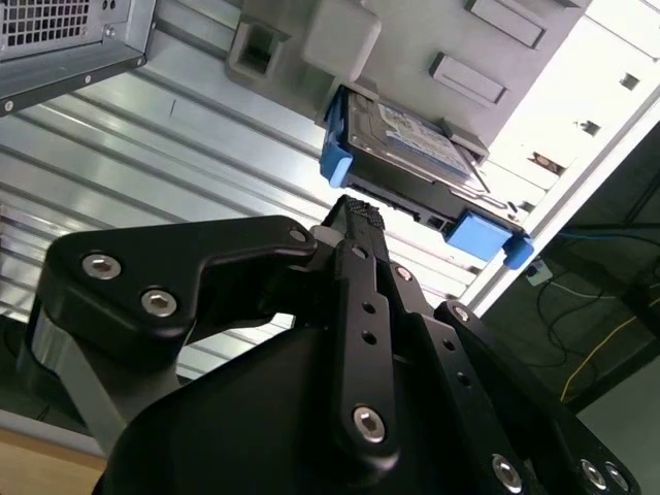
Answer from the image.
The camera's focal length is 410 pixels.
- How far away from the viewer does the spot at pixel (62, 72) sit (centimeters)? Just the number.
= 22.3
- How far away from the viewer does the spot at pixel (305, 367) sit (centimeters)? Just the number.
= 7.9
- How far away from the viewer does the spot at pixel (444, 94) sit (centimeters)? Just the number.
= 31.1
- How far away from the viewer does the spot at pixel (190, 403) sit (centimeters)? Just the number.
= 6.2
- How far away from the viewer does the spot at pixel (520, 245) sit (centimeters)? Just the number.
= 20.4
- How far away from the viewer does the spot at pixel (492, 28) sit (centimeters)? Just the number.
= 28.7
